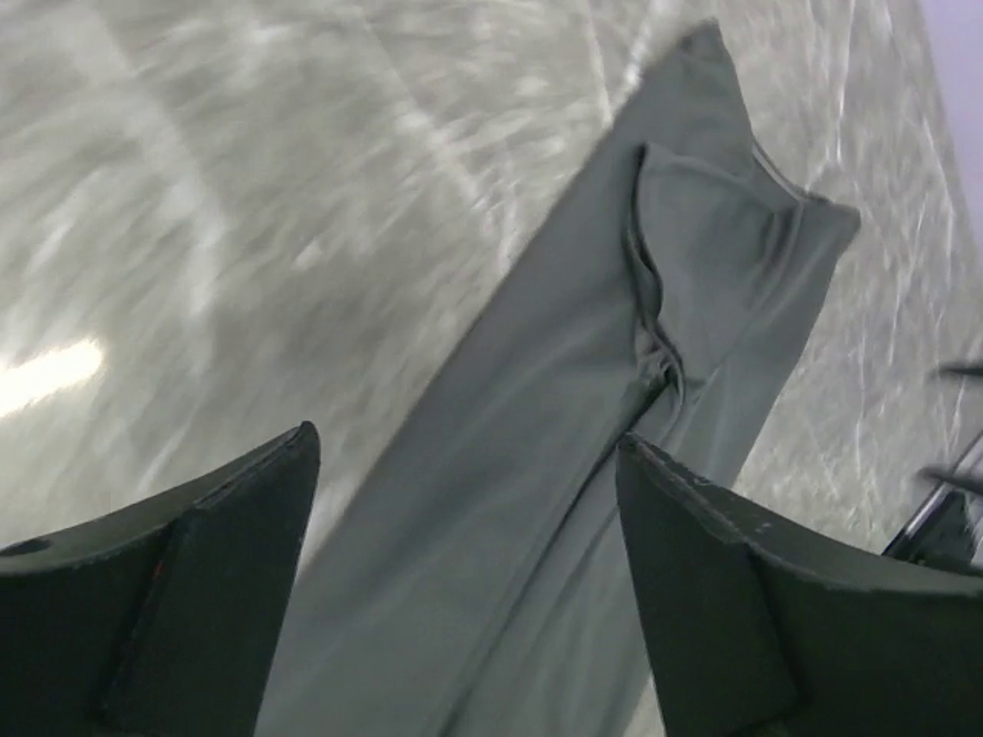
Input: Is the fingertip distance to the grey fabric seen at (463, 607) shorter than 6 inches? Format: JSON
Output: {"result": false}
